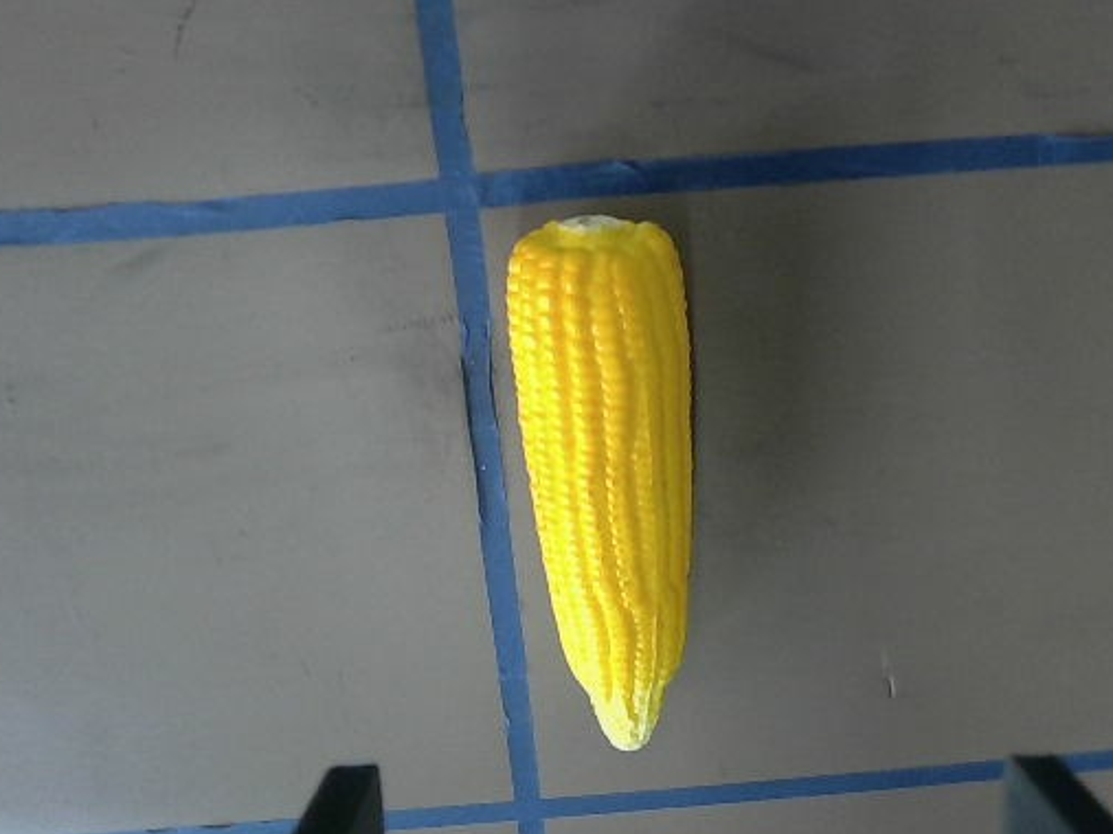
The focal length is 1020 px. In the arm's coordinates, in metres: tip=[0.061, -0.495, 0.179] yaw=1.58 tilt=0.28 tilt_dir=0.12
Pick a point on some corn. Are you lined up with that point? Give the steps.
Corn: pixel (604, 472)
Spot straight below the gripper: (632, 449)
Offset right in the picture ~ -0.008 m
Offset up in the picture ~ -0.008 m
Picture right, in the arm's axes = (cos(yaw), sin(yaw)) = (cos(1.58), sin(1.58)) = (-0.009, 1.000)
Picture up, in the arm's axes = (-sin(yaw), cos(yaw)) = (-1.000, -0.009)
Move = offset right * picture right + offset up * picture up = -0.008 * (-0.009, 1.000) + (-0.008) * (-1.000, -0.009) = (0.008, -0.008) m
New position = tip + move = (0.061, -0.495) + (0.008, -0.008) = (0.069, -0.503) m
Length of the move = sqrt(0.008**2 + (-0.008)**2) = 0.011 m
Lined up (within 0.02 m)? 0.011 < 0.02, so yes
